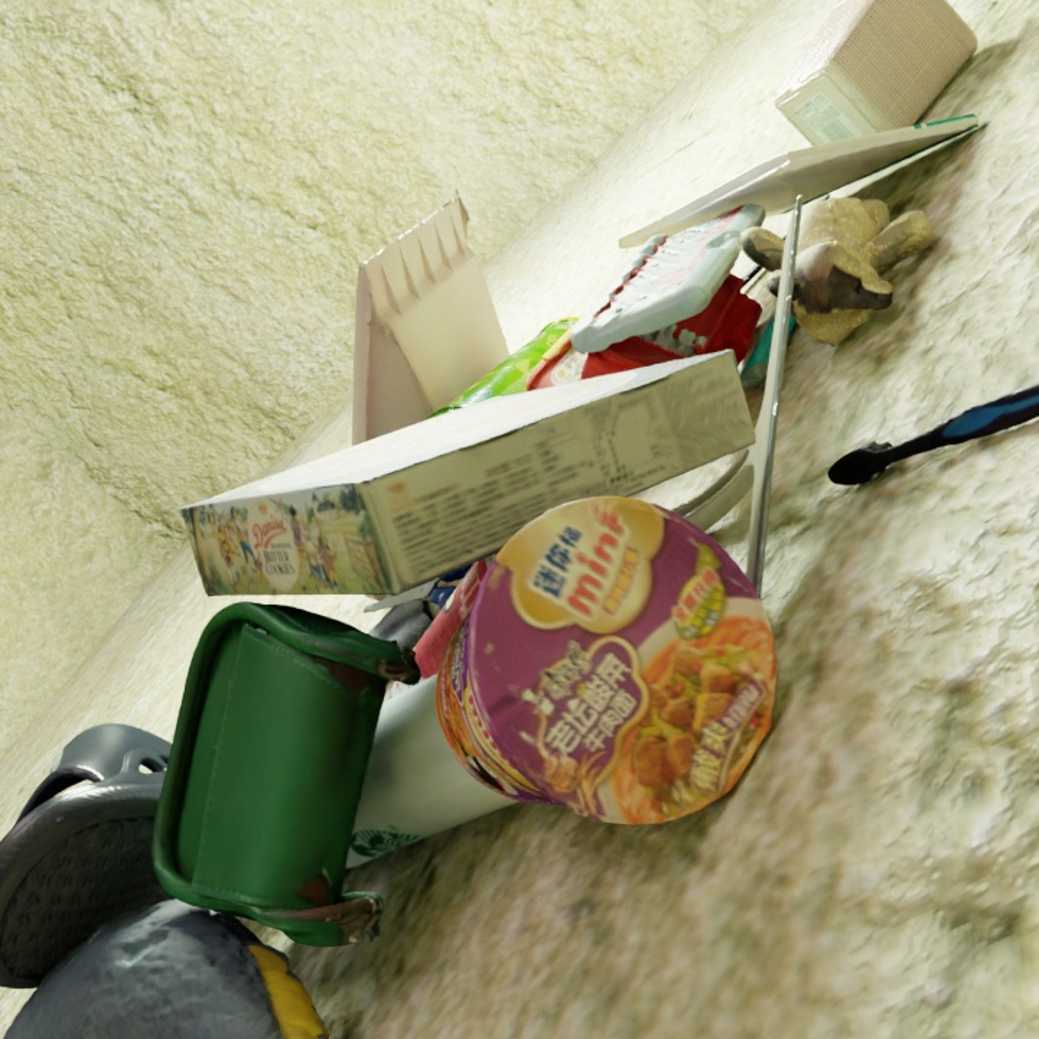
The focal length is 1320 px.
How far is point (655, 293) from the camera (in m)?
0.71
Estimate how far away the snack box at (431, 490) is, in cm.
56.0
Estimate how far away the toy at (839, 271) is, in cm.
73.4
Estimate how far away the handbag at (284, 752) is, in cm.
54.8
